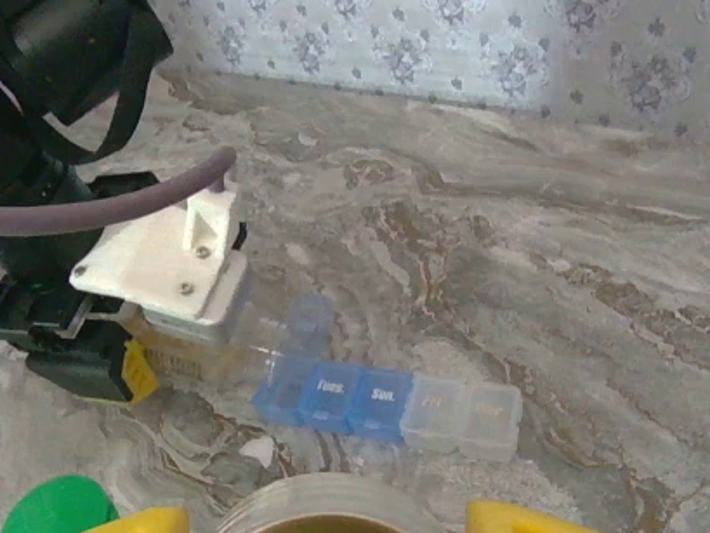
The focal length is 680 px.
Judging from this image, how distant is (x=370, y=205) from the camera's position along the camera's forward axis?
0.552 metres

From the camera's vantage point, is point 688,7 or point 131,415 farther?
point 688,7

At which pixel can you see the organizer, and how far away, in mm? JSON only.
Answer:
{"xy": [384, 398], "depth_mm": 364}

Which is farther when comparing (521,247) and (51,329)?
(521,247)

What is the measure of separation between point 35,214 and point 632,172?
1.517 feet

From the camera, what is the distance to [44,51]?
26.0 cm

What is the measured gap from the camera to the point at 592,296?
1.433 feet

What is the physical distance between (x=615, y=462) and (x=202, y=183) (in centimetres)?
24.4

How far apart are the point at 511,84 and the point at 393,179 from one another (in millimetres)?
161

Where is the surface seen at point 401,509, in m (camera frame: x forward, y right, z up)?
(0.082, 0.006, -0.029)

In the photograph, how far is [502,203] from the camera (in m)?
0.529

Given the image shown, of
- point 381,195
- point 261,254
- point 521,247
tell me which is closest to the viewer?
point 521,247

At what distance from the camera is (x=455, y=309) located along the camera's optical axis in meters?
0.444

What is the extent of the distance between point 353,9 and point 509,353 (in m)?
0.426

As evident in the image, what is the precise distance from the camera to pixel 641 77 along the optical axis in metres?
0.578

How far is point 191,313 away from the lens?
291 mm

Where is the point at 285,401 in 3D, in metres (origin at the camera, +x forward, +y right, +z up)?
(0.374, -0.039, -0.075)

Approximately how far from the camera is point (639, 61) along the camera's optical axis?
22.48 inches
